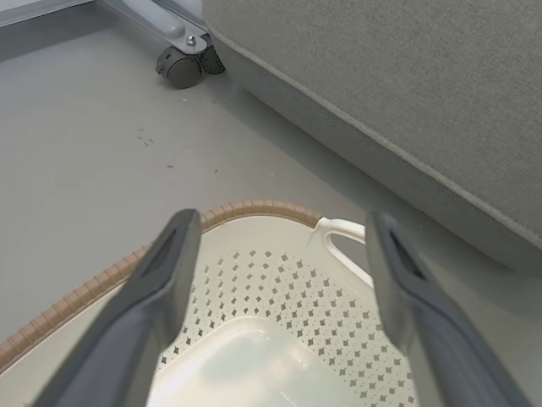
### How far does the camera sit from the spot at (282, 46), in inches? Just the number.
17.8

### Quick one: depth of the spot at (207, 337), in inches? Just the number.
14.8

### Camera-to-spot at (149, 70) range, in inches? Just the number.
24.9

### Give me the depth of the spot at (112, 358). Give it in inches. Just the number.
2.6

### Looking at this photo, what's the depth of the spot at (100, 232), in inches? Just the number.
17.5

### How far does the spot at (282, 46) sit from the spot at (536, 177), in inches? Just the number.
11.0

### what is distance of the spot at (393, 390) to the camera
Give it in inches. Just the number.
12.7

